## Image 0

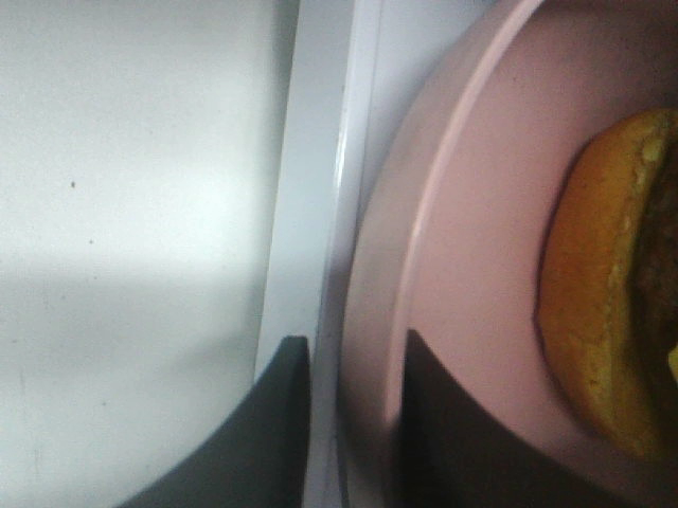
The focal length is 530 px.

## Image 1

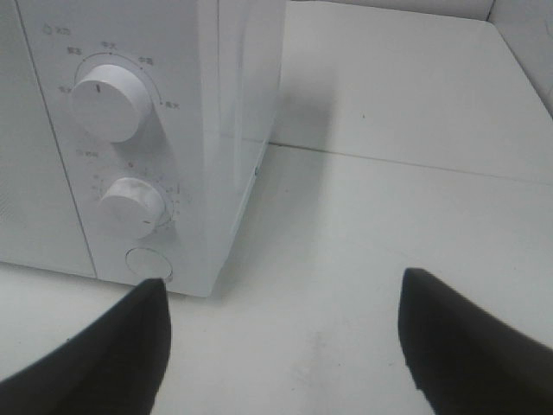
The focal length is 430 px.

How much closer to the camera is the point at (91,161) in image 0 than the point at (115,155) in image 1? 125 mm.
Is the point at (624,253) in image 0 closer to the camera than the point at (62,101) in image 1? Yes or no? Yes.
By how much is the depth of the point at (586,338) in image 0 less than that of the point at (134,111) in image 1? 80 mm.
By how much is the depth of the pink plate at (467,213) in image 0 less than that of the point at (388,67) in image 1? 587 mm.
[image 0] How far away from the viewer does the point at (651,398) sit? About 141 mm.
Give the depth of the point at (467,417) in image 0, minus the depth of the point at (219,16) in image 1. -136 mm.
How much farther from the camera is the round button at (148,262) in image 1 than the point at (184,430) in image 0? 163 mm.
